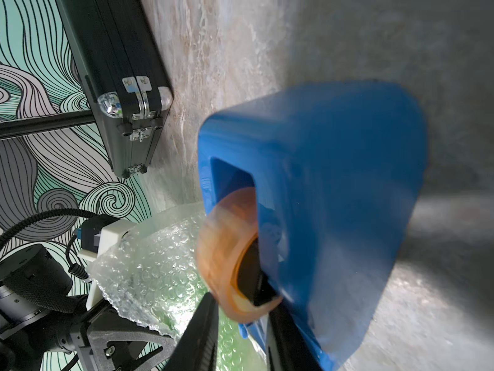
**Suppose the bubble wrap @ (145,275) gets bumped rightward in the photo. Does that move it toward the centre?**
yes

**Suppose the photo fades out column by column, beginning on the right. Is the black case @ (106,26) gone before the middle of the picture?**
no

